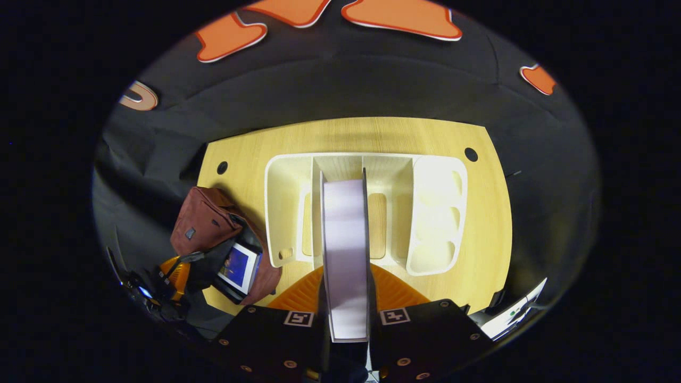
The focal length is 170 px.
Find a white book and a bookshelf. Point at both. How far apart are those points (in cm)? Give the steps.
White book: pixel (346, 234), depth ≈ 11.7 cm
Bookshelf: pixel (288, 213), depth ≈ 37.4 cm
Offset across the image ≈ 12.5 cm
Depth offset = 37.4 - 11.7 = 25.7 cm
Straight-line distance = √(offset across the image² + depth offset²) = √(12.5² + 25.7²) = 28.6 cm
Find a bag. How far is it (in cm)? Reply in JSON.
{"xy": [205, 229], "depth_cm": 36.9}
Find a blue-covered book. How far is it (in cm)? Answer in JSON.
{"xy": [237, 266], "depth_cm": 37.7}
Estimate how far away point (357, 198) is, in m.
0.12
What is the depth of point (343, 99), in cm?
33.9
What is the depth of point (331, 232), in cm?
11.8
